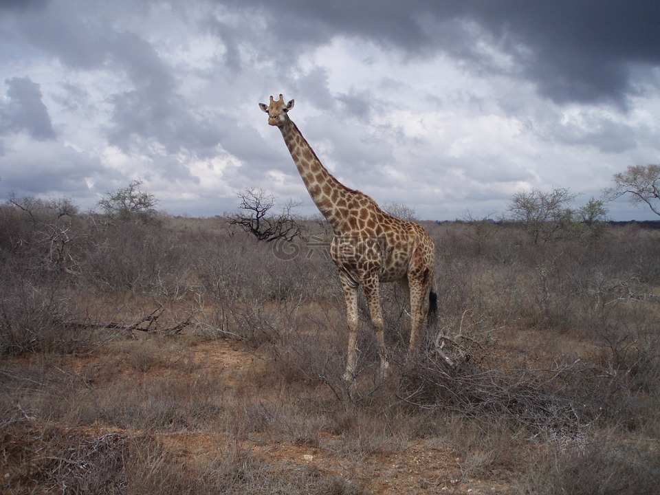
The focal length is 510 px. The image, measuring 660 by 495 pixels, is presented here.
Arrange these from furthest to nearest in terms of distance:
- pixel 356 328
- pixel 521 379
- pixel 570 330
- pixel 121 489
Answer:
pixel 570 330
pixel 356 328
pixel 521 379
pixel 121 489

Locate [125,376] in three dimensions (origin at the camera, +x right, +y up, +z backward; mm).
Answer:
(-2473, -1558, -6113)

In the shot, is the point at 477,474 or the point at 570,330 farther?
the point at 570,330

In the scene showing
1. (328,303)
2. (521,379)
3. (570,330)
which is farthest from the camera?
(328,303)

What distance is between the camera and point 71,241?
36.2 ft

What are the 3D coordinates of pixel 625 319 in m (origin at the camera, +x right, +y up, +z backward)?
(4.92, -1.20, -8.42)

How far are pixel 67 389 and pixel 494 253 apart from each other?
14.6 m

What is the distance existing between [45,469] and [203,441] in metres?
1.15

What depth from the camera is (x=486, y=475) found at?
3.82 m

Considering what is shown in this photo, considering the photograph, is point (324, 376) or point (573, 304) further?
point (573, 304)

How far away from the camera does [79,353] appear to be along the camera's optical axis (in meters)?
6.64

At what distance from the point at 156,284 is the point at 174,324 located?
2.17 m

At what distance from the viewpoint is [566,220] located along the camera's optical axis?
20.1 m

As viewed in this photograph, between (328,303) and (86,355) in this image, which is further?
(328,303)

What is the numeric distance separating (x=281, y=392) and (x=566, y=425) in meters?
2.79

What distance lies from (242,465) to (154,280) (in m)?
7.37

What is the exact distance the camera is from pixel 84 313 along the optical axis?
293 inches

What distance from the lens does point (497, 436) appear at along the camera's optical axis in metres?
4.21

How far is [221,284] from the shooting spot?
8.62m

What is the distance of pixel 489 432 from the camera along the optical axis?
4328mm

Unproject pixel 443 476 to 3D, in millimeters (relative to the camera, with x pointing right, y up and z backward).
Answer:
(853, -1724, -3812)

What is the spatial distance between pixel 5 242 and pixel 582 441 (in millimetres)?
13381

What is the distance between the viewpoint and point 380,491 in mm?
3617
